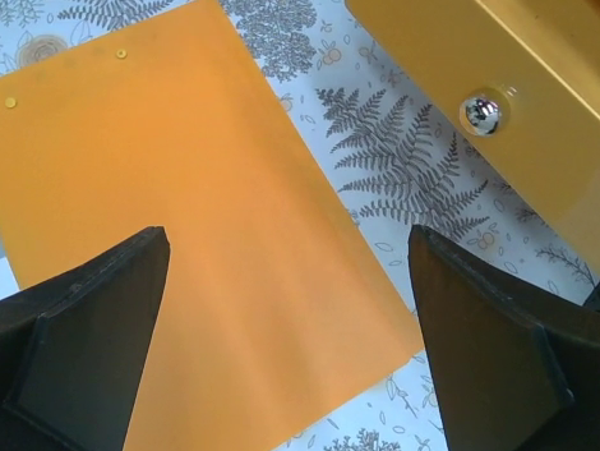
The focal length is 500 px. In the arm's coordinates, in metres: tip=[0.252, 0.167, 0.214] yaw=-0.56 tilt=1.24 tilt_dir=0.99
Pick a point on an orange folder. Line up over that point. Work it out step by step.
Orange folder: pixel (153, 124)
Going straight down, the gripper lands at: (273, 307)
Gap right in the image ≈ -0.089 m
Gap up in the image ≈ 0.129 m
Image right, in the arm's axes = (cos(yaw), sin(yaw)) = (cos(-0.56), sin(-0.56)) = (0.847, -0.531)
Image up, in the arm's axes = (-sin(yaw), cos(yaw)) = (0.531, 0.847)
Move = gap right · image right + gap up · image up = -0.089 · (0.847, -0.531) + 0.129 · (0.531, 0.847) = (-0.007, 0.157) m
Goal = tip + move = (0.252, 0.167) + (-0.007, 0.157) = (0.245, 0.324) m
Length of the move = √((-0.007)² + 0.157²) = 0.157 m
Lined up before moving (within 0.02 m)? 0.157 ≥ 0.02, so no
